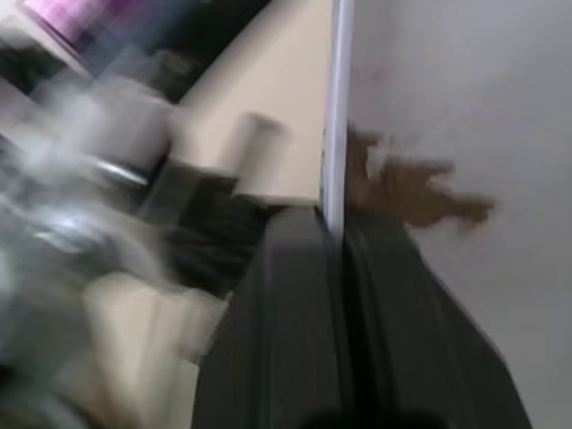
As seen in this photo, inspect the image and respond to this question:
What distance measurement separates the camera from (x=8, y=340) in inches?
11.79

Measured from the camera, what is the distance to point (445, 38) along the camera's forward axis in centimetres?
11.7

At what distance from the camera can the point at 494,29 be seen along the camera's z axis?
11.9 centimetres

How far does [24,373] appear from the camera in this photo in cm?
31.6

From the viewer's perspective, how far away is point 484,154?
11.7cm

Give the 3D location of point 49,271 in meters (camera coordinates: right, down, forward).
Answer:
(-0.108, 0.026, 0.283)

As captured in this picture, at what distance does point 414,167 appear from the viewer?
0.115m

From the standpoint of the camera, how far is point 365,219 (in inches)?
3.32

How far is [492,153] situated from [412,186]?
0.68 inches

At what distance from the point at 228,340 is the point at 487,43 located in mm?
83

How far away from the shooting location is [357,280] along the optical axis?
2.92 inches

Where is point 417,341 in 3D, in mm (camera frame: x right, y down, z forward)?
(14, 13, 67)

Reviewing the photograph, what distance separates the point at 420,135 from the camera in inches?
4.52

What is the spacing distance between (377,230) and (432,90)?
4.6 cm

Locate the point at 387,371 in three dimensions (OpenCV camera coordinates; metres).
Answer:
(0.011, 0.016, 0.066)
